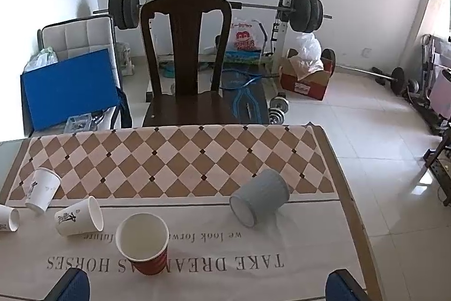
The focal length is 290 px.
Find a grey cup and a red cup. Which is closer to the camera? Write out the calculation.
Grey cup: at (258, 197), depth: about 54.4 cm
Red cup: at (143, 245), depth: about 48.0 cm
Depths: 48.0 < 54.4
Closer: red cup
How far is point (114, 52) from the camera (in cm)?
126.5
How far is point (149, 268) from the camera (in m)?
0.474
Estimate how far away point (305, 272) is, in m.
0.530
